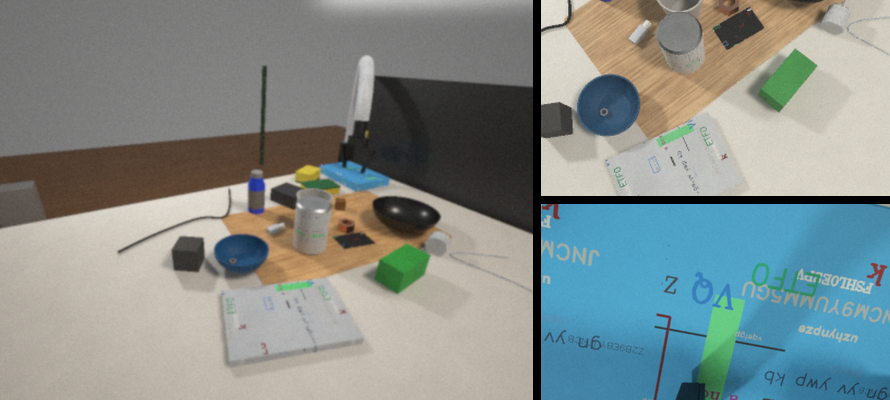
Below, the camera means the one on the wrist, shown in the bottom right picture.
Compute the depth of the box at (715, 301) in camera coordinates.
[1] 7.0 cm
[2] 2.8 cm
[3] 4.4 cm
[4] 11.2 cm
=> [4] 11.2 cm
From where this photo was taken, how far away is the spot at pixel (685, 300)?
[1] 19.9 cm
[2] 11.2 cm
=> [2] 11.2 cm
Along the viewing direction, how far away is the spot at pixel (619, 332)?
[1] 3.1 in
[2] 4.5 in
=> [2] 4.5 in
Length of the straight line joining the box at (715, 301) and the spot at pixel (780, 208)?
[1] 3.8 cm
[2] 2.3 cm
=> [1] 3.8 cm
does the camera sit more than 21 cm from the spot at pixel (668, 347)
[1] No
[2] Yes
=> [1] No
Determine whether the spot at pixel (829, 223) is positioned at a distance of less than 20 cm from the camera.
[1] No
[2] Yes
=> [2] Yes
